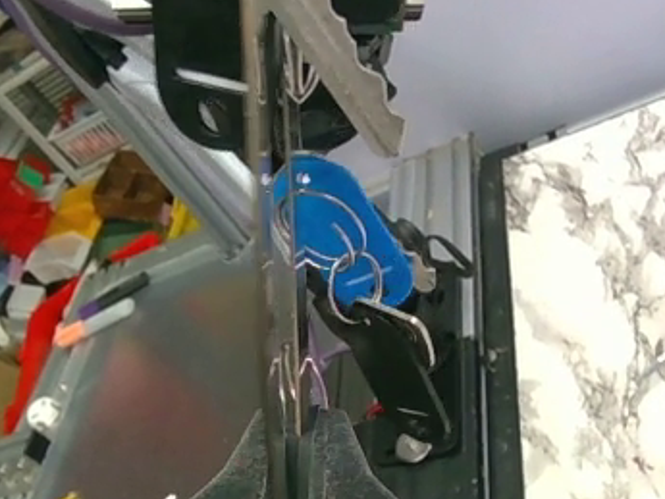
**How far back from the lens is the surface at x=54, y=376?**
932 mm

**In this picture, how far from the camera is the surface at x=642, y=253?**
573 mm

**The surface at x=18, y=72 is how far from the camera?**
2448 mm

